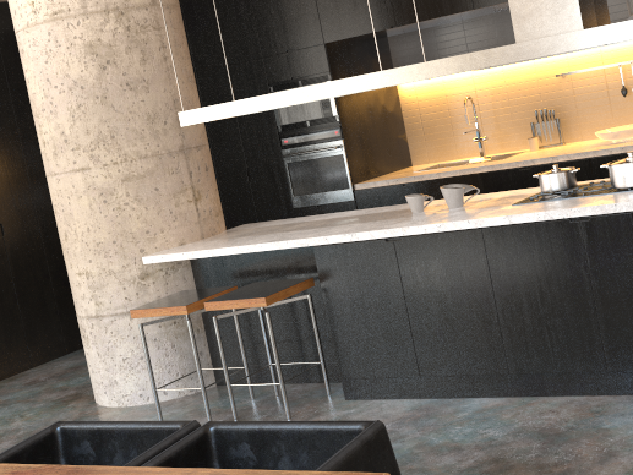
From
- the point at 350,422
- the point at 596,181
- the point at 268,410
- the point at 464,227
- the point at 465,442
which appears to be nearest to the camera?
the point at 350,422

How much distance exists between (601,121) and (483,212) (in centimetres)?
361

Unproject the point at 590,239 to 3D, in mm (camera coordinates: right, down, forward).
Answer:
(1321, 12, 5149)

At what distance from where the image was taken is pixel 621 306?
5133 millimetres

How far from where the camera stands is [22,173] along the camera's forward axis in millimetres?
9346

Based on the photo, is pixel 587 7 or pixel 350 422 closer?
pixel 350 422

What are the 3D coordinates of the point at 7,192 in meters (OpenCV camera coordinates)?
(-2.51, -0.38, 9.22)

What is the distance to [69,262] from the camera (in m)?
7.35

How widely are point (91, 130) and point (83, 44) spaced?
54cm

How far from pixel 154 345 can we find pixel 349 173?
9.12 ft

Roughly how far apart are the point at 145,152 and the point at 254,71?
9.21 ft

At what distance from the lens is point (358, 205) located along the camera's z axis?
929 centimetres

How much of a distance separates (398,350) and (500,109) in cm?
404

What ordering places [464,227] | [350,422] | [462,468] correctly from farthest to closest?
[464,227] → [462,468] → [350,422]

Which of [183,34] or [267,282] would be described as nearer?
[267,282]

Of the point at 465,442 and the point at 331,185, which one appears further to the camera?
the point at 331,185

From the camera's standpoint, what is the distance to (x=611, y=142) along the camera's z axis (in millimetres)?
8333

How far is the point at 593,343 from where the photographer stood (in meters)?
5.26

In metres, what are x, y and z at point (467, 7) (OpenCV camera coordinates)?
(1.16, -1.78, 8.28)

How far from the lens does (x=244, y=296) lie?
244 inches

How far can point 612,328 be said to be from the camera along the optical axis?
17.0 ft

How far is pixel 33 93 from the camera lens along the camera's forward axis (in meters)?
7.19
